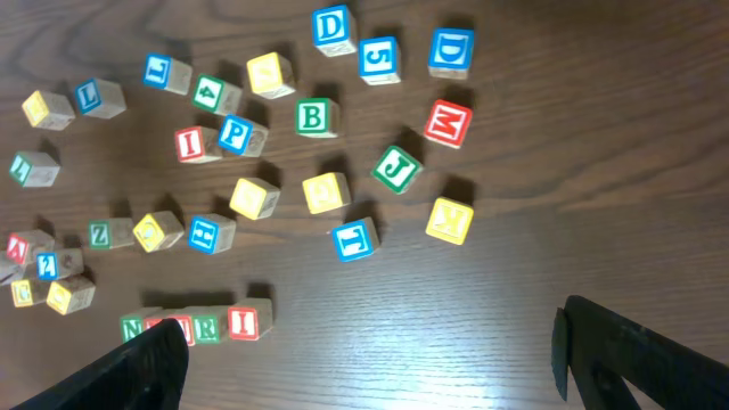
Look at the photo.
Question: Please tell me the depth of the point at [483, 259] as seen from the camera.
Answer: 12.4 inches.

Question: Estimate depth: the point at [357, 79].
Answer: 13.2 inches.

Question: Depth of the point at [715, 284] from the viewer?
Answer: 10.7 inches.

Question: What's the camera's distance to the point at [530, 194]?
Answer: 11.9 inches.

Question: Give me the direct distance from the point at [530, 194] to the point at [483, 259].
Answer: 2.6 inches.

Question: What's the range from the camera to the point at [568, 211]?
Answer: 11.6 inches.

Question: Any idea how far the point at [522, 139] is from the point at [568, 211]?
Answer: 2.7 inches.

